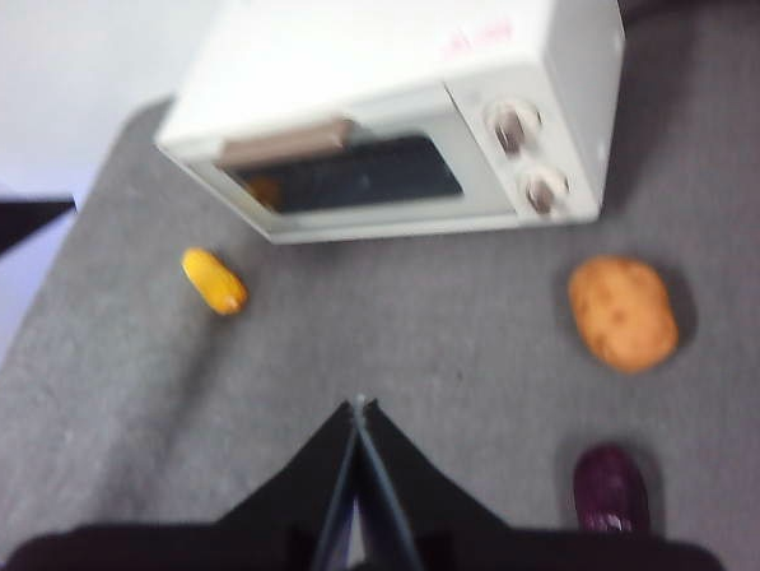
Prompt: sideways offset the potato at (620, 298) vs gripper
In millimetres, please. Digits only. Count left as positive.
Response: -178

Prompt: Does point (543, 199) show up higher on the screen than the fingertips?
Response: yes

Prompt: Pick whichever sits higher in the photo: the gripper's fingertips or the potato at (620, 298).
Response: the potato at (620, 298)

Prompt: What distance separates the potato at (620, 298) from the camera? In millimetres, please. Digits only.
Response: 395

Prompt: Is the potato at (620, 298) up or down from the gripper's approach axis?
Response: down

